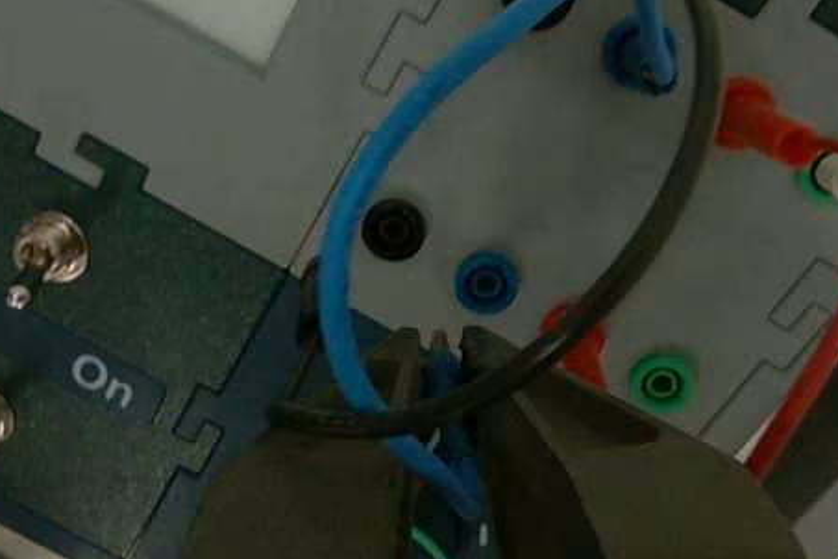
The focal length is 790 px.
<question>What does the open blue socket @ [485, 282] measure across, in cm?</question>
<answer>1.4 cm</answer>
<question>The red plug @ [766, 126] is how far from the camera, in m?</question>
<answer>0.133 m</answer>
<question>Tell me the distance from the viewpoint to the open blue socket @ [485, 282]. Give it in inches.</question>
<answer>6.8 in</answer>
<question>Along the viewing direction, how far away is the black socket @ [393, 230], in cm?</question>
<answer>17.0 cm</answer>
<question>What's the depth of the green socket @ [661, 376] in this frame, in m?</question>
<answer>0.175 m</answer>
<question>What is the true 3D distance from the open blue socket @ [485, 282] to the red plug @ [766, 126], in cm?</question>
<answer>6.6 cm</answer>
